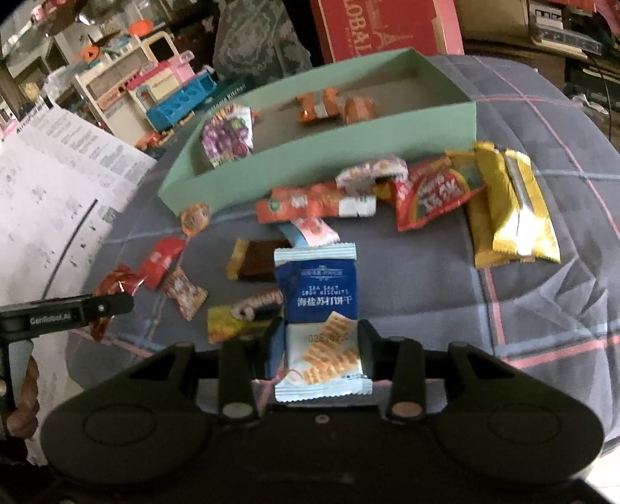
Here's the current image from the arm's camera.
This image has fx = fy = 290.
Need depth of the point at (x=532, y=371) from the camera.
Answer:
14 cm
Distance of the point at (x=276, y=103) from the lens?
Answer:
45 cm
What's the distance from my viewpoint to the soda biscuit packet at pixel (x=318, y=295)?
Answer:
15 cm
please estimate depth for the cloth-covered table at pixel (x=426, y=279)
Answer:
21 cm
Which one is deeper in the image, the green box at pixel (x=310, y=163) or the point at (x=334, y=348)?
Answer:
the green box at pixel (x=310, y=163)
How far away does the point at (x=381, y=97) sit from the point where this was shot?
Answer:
39 cm
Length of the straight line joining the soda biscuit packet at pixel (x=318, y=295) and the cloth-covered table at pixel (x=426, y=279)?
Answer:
10 cm
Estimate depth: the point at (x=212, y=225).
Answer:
33 cm
